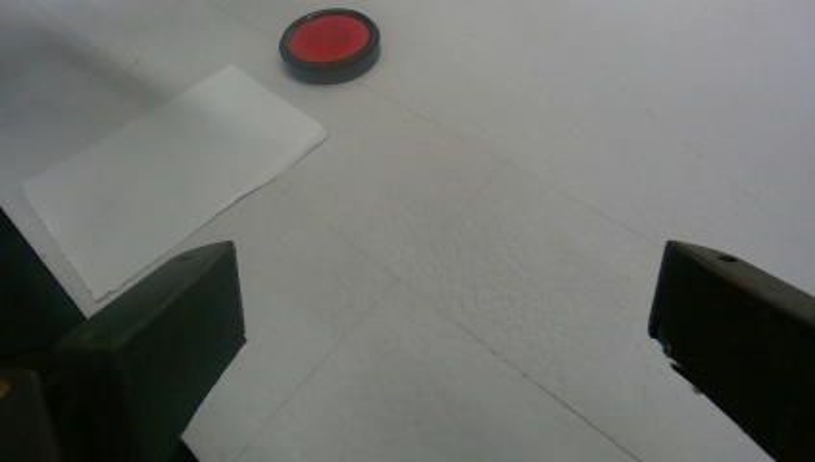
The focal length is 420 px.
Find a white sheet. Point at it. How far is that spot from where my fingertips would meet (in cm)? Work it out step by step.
Where the fingertips would meet: at (439, 254), depth ≈ 11.2 cm
White sheet: at (137, 191), depth ≈ 23.6 cm
Ahead = object depth - fingertip depth = 23.6 - 11.2 = 12.4 cm
Right of the fingertips ≈ -16.2 cm
Down from the fingertips ≈ -2.9 cm
Distance = √(ahead² + right² + down²) = √(12.4² + (-16.2)² + (-2.9)²) = 20.6 cm
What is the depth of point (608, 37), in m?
0.287
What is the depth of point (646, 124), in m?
0.242
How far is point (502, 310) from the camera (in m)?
0.187
